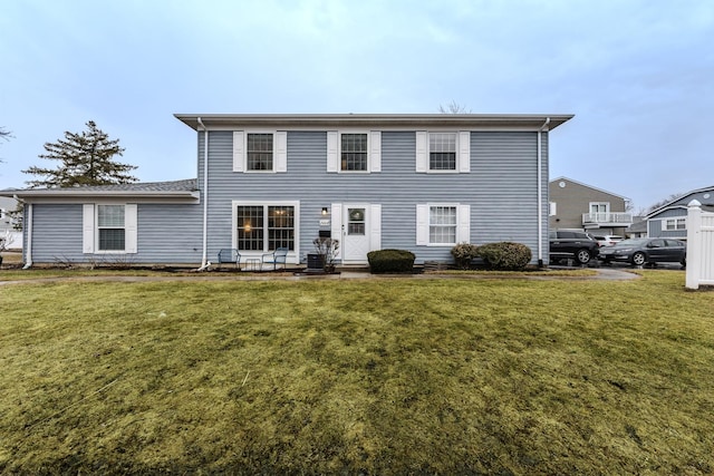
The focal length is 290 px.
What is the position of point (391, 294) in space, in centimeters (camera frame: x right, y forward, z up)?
(69, 579, -115)

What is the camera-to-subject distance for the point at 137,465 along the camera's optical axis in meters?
1.79

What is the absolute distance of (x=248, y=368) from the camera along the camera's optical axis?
293 cm

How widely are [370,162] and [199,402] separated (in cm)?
937

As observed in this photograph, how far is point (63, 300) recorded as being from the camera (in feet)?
16.9

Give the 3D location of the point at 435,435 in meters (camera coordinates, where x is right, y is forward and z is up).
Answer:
(0.56, 2.06, -1.41)

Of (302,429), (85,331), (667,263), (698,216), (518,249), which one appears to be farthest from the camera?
(667,263)

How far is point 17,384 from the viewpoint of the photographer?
102 inches

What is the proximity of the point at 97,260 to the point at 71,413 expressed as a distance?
424 inches

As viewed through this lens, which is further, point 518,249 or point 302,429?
point 518,249

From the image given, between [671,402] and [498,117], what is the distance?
983 centimetres

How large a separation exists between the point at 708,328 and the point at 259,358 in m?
5.86

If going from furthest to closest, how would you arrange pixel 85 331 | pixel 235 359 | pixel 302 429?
pixel 85 331, pixel 235 359, pixel 302 429

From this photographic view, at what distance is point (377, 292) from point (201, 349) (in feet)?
11.4

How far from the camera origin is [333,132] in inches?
415

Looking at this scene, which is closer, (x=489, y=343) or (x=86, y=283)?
(x=489, y=343)

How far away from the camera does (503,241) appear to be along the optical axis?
10500 millimetres

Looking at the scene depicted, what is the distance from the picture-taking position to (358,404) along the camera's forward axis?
240cm

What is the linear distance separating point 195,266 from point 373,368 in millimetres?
9338

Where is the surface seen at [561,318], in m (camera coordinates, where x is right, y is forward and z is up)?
(3.11, 4.37, -1.22)

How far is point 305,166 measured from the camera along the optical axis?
10.6 meters

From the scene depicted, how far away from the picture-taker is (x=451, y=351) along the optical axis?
10.8 ft

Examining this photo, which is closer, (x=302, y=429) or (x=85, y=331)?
(x=302, y=429)
